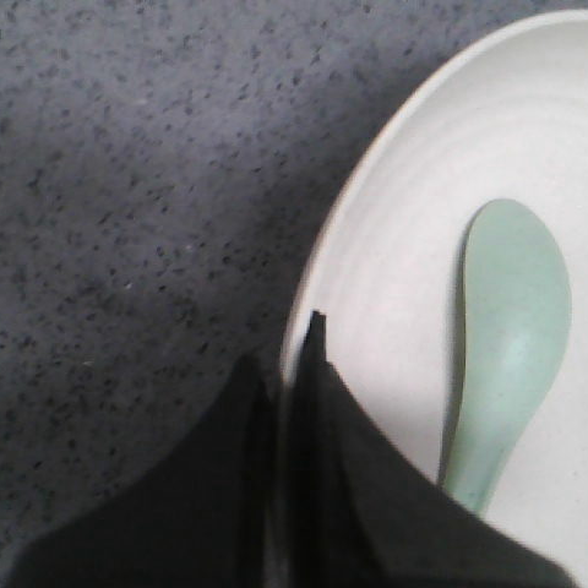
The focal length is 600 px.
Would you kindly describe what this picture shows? A pale green spoon rests in a round white dish on a speckled grey surface, with the dark gripper jaws blurred in the foreground.
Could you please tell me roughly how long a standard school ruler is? A standard school ruler is about 30 centimetres long.
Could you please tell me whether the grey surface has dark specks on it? Yes, the grey surface is dotted with dark specks.
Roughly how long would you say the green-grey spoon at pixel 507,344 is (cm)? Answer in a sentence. Physically, the green-grey spoon at pixel 507,344 is about 8.6 centimetres in length.
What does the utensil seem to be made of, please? Smooth plastic, it seems.
